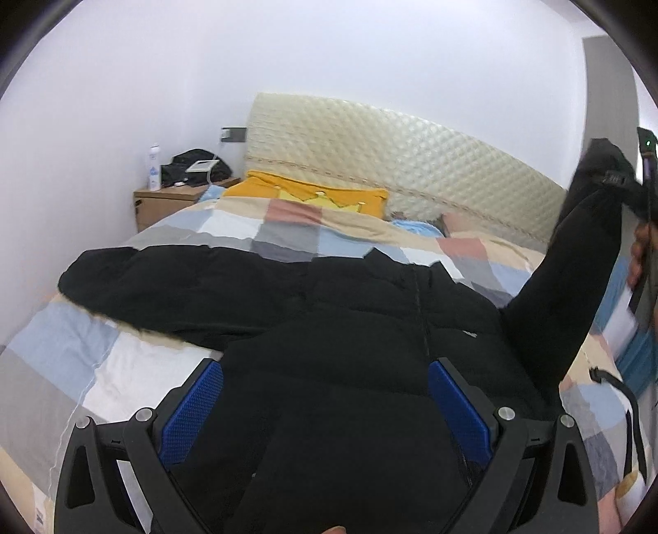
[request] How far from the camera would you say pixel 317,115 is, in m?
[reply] 0.944 meters, roughly.
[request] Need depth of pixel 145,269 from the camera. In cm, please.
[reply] It's 35.2 centimeters away.
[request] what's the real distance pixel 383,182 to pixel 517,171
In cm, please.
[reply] Looks like 71.0 centimeters.
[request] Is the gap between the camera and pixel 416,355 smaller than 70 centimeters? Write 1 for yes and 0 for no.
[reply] 1
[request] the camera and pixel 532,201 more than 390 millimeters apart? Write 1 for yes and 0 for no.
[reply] 1
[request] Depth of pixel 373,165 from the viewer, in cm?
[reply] It's about 102.0 centimeters away.
